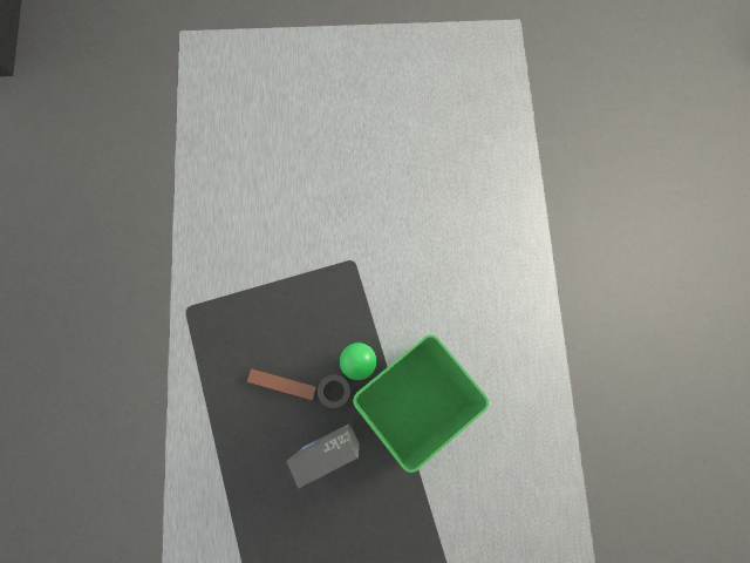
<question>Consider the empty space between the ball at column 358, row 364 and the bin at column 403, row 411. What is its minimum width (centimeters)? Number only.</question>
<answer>0.9</answer>
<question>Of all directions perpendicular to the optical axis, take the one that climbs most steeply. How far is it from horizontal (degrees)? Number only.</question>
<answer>13</answer>
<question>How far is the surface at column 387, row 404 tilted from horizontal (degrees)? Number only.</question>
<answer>0</answer>
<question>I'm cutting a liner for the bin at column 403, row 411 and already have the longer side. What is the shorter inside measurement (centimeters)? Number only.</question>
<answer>12.0</answer>
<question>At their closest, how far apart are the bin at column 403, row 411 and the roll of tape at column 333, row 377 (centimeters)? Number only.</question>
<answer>0.9</answer>
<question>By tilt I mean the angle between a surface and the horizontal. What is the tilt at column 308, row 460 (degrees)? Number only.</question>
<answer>1</answer>
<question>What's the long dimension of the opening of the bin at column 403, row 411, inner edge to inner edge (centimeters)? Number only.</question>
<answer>13.9</answer>
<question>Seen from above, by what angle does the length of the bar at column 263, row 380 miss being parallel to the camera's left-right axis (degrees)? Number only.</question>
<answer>15</answer>
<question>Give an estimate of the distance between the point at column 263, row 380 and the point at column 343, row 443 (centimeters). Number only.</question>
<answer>23.3</answer>
